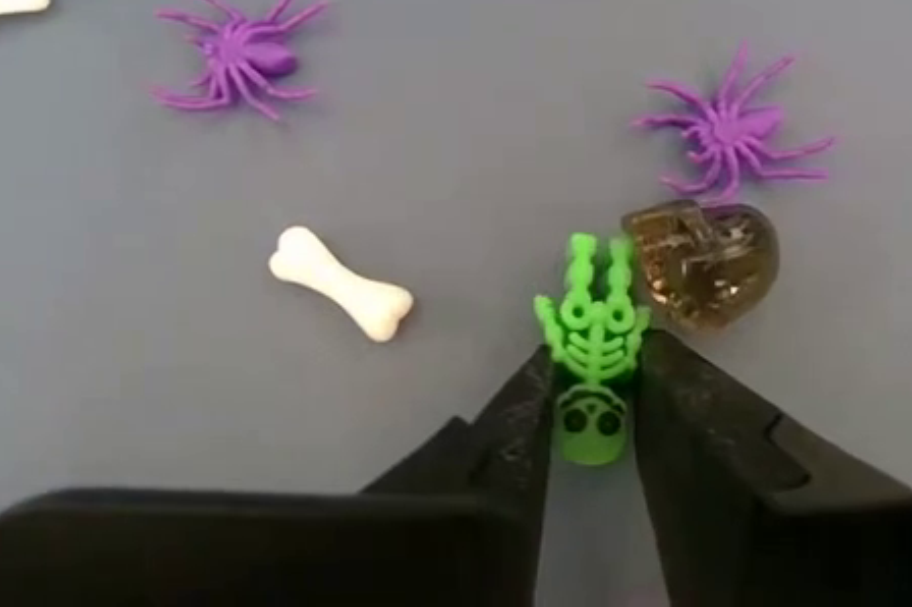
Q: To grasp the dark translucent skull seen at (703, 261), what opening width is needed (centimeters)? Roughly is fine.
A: 2
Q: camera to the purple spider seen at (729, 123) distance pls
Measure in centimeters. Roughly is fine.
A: 11
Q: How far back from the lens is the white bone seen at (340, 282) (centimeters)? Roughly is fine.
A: 11
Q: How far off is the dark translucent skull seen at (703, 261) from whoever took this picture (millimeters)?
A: 101
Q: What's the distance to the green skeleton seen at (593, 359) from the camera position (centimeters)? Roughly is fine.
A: 10
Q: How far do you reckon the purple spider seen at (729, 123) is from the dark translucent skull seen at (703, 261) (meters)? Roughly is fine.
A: 0.03
